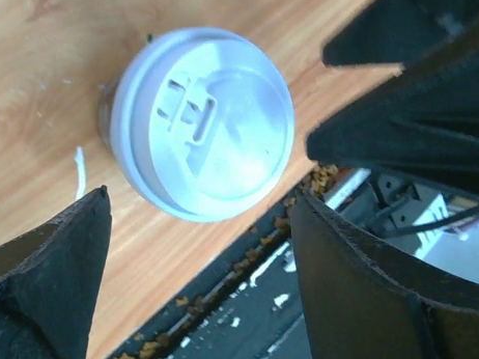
I need the distance from the fingertips to the white lid @ (201,135). [mm] Digits only.
Answer:
49
